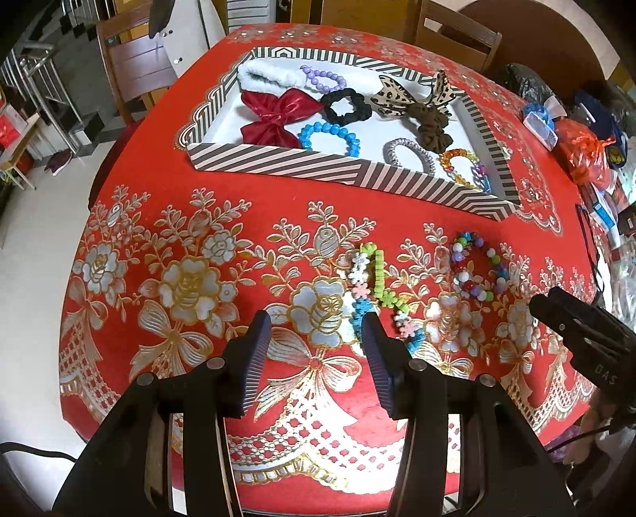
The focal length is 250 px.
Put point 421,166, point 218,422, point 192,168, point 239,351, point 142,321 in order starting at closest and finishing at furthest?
point 218,422 → point 239,351 → point 142,321 → point 192,168 → point 421,166

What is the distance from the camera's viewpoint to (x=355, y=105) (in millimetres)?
246

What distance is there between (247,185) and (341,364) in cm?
16.1

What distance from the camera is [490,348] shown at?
0.558 feet

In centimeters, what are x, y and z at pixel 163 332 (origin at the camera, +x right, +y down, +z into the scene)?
(-11.2, 5.3, 15.1)

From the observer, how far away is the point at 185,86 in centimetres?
25.7

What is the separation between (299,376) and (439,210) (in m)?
0.190

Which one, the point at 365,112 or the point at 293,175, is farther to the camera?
the point at 365,112

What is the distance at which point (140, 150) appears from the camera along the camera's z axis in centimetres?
20.7

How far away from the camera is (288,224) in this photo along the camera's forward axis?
0.623ft

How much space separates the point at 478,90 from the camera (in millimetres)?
366

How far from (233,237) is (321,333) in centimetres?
9.7

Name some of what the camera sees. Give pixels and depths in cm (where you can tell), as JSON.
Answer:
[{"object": "striped tray", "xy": [342, 169], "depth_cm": 18.5}, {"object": "multicoloured bead bracelet", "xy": [479, 271]}, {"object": "black scrunchie", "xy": [346, 104], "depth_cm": 25.1}, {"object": "red bow", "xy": [274, 117], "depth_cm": 20.4}, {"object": "blue bead bracelet", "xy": [330, 137]}]

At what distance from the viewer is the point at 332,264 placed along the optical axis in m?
0.182

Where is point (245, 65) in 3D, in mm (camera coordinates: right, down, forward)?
(-82, -227, 211)

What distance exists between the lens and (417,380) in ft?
0.227

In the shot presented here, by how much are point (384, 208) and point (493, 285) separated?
132 mm

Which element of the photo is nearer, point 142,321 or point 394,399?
point 394,399
